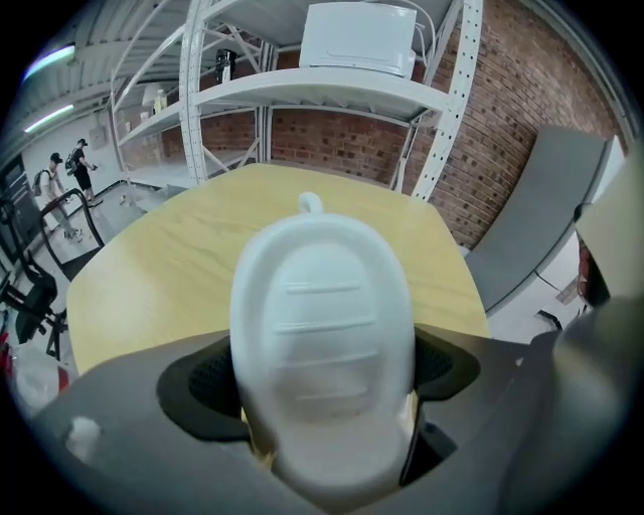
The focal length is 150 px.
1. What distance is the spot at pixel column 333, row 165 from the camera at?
0.986 m.
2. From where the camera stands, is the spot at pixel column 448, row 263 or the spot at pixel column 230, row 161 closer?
The spot at pixel column 448, row 263.
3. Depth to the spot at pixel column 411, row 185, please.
0.902 m.
